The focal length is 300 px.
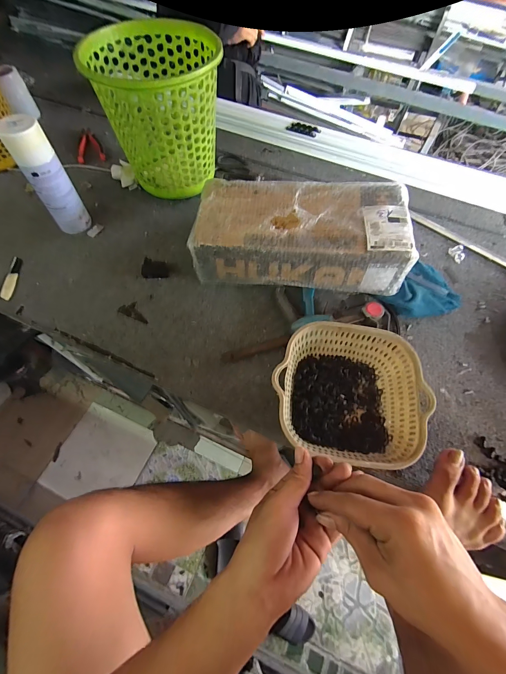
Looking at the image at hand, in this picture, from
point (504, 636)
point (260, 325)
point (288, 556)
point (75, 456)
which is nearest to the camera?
point (504, 636)

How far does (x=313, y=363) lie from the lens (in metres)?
0.497

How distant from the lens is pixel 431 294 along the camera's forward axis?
579mm

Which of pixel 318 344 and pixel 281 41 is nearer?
pixel 318 344

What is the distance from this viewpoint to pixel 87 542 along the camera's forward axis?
14.47 inches

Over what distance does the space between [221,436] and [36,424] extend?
1.053 metres

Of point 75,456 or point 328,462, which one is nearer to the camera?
point 328,462

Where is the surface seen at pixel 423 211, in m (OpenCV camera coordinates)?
(0.423, -0.311, 0.738)

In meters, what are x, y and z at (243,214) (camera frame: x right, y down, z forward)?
(-0.017, -0.221, 0.535)

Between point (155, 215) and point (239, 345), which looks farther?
point (155, 215)

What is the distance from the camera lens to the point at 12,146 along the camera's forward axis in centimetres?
50.2

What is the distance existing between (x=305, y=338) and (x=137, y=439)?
1342mm

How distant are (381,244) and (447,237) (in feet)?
1.034

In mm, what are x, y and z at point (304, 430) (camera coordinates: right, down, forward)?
(77, 140, 446)

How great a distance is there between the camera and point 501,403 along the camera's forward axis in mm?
506

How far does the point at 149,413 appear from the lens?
1.555 m

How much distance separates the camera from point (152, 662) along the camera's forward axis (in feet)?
0.845

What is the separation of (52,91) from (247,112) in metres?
0.750

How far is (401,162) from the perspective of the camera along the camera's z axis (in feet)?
2.633

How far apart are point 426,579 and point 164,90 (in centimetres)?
70.9

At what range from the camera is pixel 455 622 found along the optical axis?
208 mm

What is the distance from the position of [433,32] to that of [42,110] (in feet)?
6.270

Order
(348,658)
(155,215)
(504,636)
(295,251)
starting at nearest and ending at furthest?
(504,636) → (295,251) → (155,215) → (348,658)
